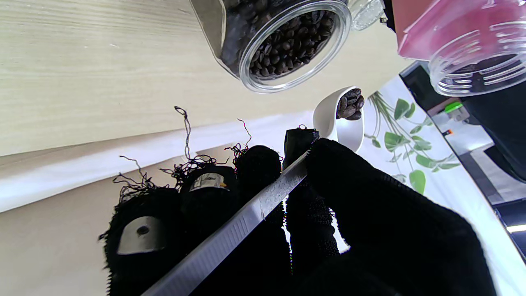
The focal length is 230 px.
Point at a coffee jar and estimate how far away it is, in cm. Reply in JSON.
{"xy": [305, 26], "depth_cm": 18.5}
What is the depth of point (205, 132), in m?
0.515
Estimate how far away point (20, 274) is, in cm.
28.7
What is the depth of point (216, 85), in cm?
40.9
